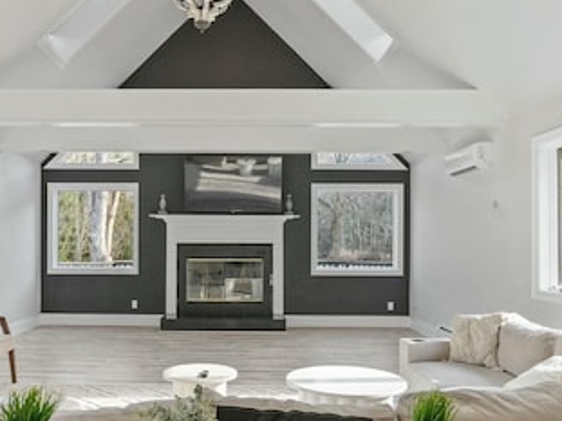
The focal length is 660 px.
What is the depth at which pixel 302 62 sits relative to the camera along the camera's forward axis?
807 centimetres

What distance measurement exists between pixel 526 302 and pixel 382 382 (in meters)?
2.20

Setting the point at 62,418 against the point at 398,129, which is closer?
the point at 62,418

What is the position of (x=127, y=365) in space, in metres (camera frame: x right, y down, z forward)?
(-1.53, 1.54, 6.36)

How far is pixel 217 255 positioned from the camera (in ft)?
30.1

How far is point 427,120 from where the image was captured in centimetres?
622

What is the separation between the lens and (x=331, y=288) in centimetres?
943

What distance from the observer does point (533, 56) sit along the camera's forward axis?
16.3ft

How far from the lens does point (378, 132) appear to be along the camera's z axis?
26.1 feet

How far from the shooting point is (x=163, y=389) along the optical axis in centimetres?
534

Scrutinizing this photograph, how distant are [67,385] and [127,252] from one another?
4.01 m

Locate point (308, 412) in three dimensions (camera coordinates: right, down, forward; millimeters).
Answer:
(79, 608, 1951)

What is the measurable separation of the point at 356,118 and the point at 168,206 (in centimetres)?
395

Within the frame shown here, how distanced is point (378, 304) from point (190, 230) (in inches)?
113

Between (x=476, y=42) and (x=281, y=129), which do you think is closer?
(x=476, y=42)

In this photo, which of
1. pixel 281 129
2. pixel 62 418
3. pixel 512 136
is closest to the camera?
pixel 62 418

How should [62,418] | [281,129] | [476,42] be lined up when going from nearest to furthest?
1. [62,418]
2. [476,42]
3. [281,129]

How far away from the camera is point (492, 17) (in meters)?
4.77

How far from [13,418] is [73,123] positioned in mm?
5039

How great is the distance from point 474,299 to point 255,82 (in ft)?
11.7

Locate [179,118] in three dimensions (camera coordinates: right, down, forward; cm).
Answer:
(-96, -87, 618)

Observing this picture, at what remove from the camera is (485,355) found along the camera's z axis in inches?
180

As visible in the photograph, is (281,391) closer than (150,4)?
Yes
